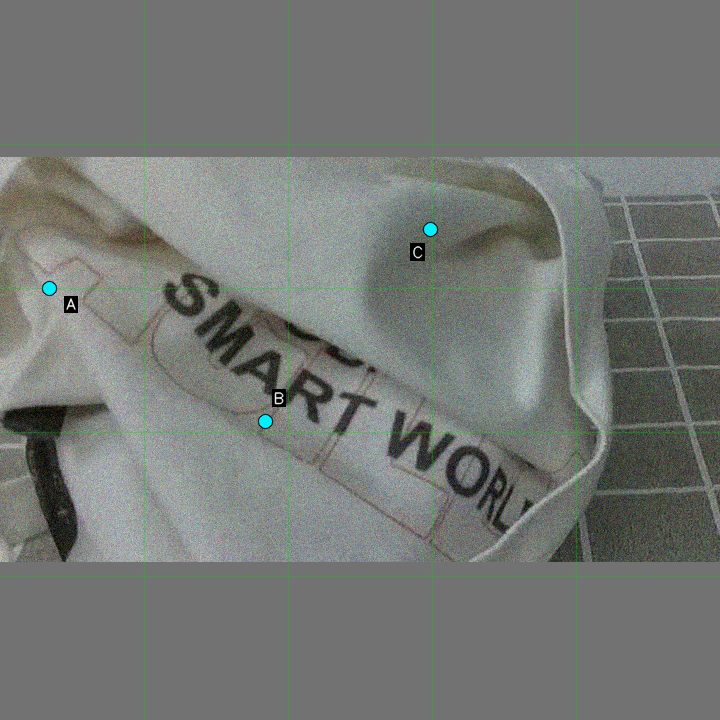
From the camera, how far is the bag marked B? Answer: 27.3 cm
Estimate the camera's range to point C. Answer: 27.9 cm
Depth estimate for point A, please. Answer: 26.8 cm
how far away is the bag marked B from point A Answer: 6.1 cm
